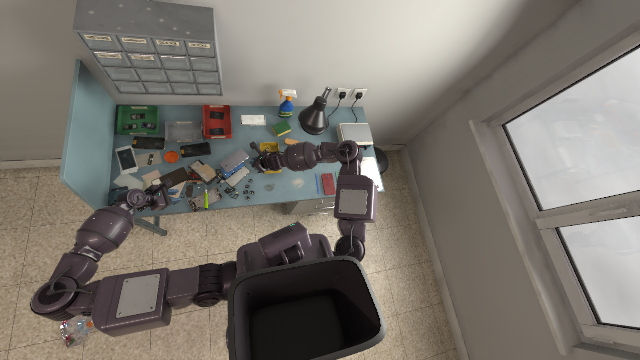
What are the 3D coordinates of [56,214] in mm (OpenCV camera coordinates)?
(-1732, 227, 1659)

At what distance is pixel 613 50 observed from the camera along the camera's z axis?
3.766 feet

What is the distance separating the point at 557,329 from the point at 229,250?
6.581ft

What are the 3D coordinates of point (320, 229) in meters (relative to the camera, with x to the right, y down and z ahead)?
(0.004, 0.409, 2.085)

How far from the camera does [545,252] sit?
147.2cm

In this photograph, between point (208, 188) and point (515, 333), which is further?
point (515, 333)

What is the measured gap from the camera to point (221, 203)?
125.8 centimetres

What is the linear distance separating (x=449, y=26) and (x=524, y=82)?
623 millimetres

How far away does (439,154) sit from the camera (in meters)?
2.079

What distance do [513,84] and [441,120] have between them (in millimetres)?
573

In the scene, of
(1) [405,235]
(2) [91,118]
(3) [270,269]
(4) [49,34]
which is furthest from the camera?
(1) [405,235]

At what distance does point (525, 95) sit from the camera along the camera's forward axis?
1.463 metres

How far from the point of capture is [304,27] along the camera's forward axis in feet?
3.492

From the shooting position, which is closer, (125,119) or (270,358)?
(270,358)

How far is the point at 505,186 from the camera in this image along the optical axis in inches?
62.13

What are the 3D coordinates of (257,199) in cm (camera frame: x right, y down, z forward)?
(-32.5, 10.1, 131.1)

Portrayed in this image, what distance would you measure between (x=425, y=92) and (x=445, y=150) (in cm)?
56.4

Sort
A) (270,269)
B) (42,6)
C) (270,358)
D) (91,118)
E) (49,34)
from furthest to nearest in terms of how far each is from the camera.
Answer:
(91,118), (49,34), (42,6), (270,358), (270,269)

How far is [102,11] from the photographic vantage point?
801 millimetres

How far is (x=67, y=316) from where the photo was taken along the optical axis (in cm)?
68.8

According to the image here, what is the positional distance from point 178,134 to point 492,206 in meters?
1.959

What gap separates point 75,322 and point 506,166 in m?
2.832

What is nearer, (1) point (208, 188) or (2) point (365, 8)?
(2) point (365, 8)
